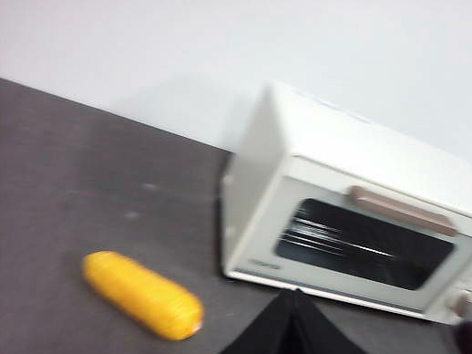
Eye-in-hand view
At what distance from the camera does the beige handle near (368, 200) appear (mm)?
I'd estimate 417 mm.
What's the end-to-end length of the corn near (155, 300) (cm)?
Best guess, 13.5 cm.
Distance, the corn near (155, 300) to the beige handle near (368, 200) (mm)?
Approximately 230 mm.
